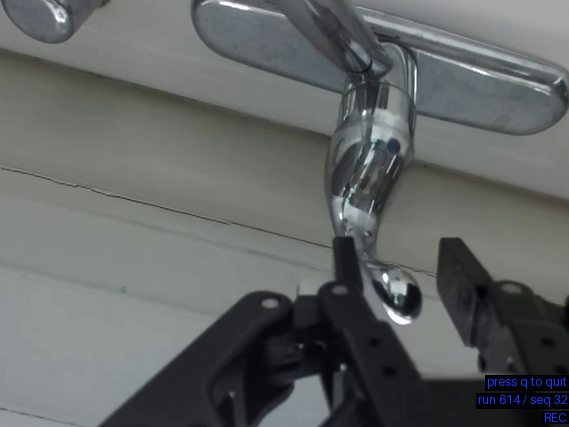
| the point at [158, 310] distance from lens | 329 millimeters |
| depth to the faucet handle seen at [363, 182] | 240 millimeters |
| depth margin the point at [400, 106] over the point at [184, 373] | 162 millimeters |
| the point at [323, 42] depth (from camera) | 224 millimeters |
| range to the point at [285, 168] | 381 millimeters |
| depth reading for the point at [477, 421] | 82 millimeters |
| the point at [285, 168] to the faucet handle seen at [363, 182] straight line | 148 millimeters |
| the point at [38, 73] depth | 389 millimeters |
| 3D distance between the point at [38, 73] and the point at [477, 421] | 410 millimeters |
